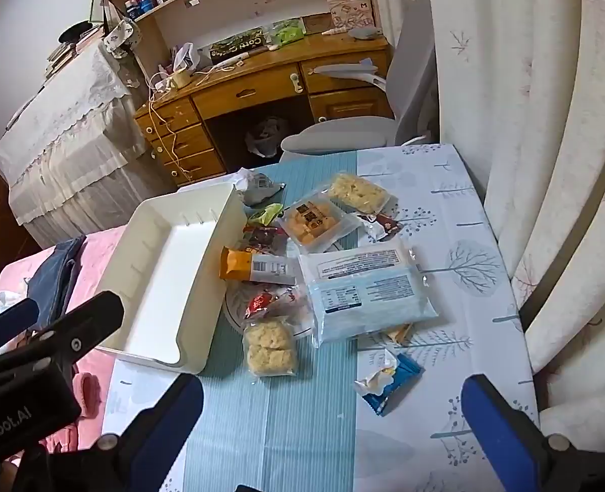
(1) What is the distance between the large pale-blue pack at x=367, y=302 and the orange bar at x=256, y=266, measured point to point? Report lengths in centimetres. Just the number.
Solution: 17
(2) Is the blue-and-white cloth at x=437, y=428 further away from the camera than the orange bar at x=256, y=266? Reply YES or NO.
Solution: NO
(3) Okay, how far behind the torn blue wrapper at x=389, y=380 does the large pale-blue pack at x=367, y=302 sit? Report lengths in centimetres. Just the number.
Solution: 5
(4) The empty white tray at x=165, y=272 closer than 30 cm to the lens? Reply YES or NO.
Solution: NO
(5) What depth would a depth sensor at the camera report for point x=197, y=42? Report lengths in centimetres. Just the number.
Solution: 143
